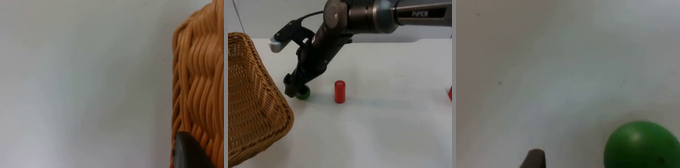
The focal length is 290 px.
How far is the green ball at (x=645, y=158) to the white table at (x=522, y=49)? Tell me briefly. approx 0.112 meters
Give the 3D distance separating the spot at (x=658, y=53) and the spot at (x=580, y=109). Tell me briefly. Approximately 0.073 meters.
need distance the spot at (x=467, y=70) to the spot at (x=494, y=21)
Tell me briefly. ~0.042 meters
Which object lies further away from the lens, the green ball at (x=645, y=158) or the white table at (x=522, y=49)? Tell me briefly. That would be the white table.
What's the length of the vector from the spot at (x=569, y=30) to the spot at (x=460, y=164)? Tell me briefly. The distance is about 0.122 meters.
